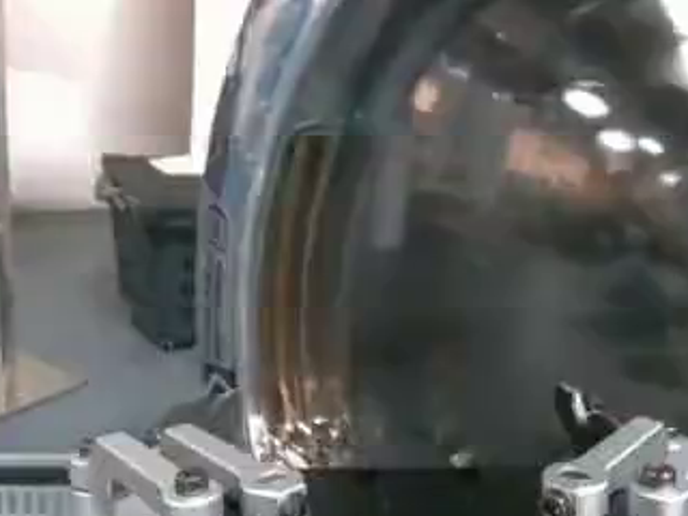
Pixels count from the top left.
Operator: Figure out whether point [5, 474] or point [183, 259] is nearer the camera. Answer in a sentence.
Robot: Point [5, 474] is closer.
Operator: Estimate how far from the lens point [188, 334] is. [feet] Roughly is fine. Tell me briefly.
Robot: 5 ft from the camera.
Operator: what is distance of point [188, 308] to the camera
[feet] Roughly is fine. Tell me briefly.
Robot: Around 5 ft.
Operator: how far away is point [188, 308] from point [5, 474]
[feet] Roughly is fine. Answer in a sentence.
Robot: I get 3 ft.
